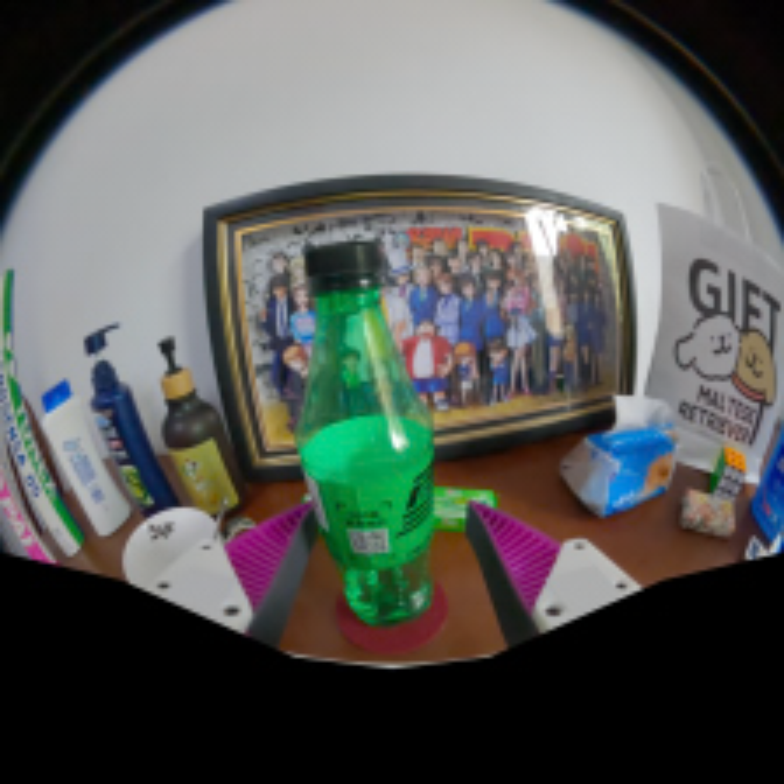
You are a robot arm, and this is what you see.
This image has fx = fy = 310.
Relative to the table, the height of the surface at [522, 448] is 0.0 centimetres.
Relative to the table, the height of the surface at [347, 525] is 13.8 centimetres.
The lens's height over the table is 24.1 centimetres.
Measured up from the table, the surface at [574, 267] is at 24.4 centimetres.
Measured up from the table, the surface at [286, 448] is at 4.3 centimetres.
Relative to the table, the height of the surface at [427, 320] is 17.7 centimetres.
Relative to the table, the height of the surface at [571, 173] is 42.7 centimetres.
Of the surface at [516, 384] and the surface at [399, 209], the surface at [399, 209] is higher.
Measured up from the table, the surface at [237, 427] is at 8.6 centimetres.
